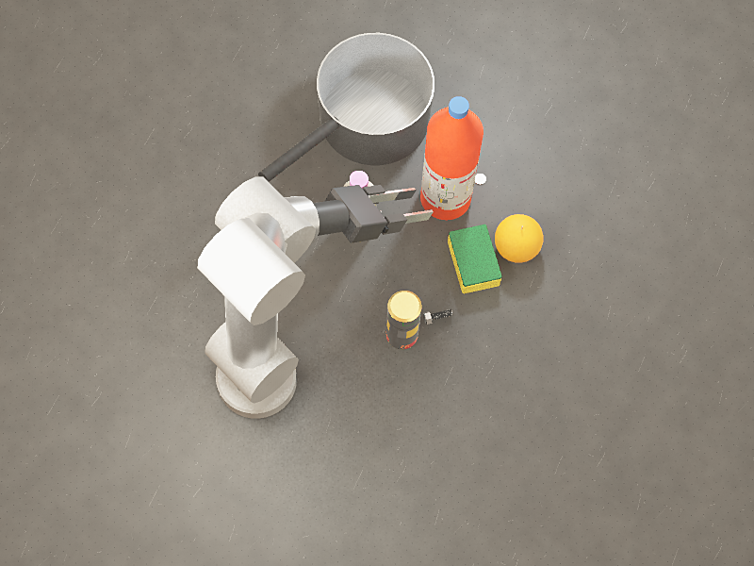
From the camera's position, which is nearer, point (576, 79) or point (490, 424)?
point (490, 424)

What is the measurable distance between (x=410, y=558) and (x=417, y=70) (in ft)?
2.76

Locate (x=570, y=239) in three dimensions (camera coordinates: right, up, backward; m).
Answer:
(0.331, 0.075, -2.204)

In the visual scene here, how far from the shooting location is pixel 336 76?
2.29 m

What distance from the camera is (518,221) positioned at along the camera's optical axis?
2.13 meters

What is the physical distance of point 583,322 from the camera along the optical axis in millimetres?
2146

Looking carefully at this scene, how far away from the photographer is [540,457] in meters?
2.06

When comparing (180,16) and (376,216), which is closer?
(376,216)

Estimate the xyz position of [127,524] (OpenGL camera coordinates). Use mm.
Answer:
(-388, -376, -2005)

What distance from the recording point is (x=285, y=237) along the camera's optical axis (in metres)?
1.79

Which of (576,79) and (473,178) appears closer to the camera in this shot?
(473,178)

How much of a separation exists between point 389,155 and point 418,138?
61mm

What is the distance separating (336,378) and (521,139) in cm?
55.0

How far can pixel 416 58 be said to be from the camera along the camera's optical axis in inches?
87.89

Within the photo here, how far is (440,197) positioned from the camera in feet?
7.02

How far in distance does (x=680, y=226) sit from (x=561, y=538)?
0.58 meters

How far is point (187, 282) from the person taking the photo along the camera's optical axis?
216.3cm

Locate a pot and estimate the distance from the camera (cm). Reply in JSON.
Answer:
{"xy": [368, 102], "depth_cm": 229.6}

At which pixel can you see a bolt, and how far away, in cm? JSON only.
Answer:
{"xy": [435, 315], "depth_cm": 213.2}
